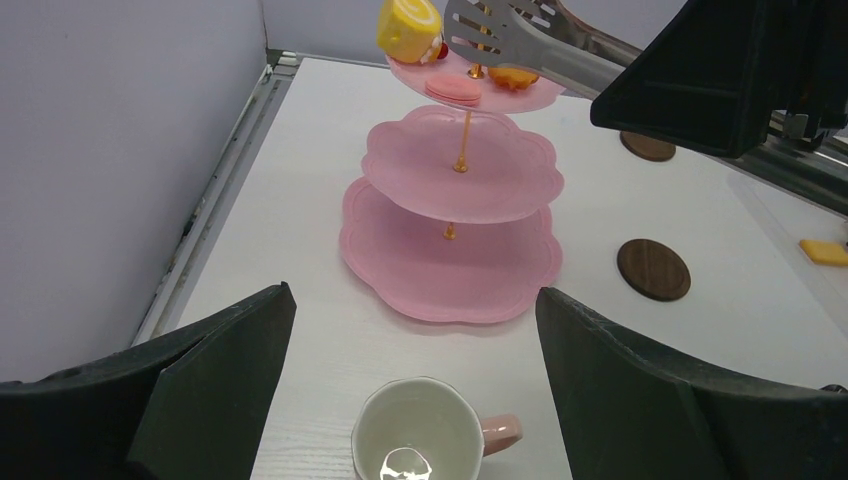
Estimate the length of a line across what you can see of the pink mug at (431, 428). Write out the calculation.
Physical span: about 11.5 cm
Opposite edges: (354, 428), (521, 428)
Span in pixels = 521 - 354 = 167 px
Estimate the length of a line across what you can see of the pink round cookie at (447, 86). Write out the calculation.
Physical span: about 4.4 cm
Opposite edges: (426, 81), (481, 95)
Span in pixels = sqrt((481 - 426)^2 + (95 - 81)^2) = 57 px
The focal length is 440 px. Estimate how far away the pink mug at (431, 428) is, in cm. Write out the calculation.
Depth = focal length * physical span / span in pixels = 440 * 11.5 / 167 = 30.3 cm
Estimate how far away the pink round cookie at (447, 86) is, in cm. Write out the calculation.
Depth = focal length * physical span / span in pixels = 440 * 4.4 / 57 = 34.0 cm
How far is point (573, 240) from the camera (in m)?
0.54
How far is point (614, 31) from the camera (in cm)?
68.5
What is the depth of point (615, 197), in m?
0.60
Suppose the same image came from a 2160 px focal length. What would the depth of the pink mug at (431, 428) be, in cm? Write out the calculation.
Depth = focal length * physical span / span in pixels = 2160 * 11.5 / 167 = 148.7 cm
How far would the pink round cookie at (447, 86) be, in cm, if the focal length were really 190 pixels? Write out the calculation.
Depth = focal length * physical span / span in pixels = 190 * 4.4 / 57 = 14.7 cm
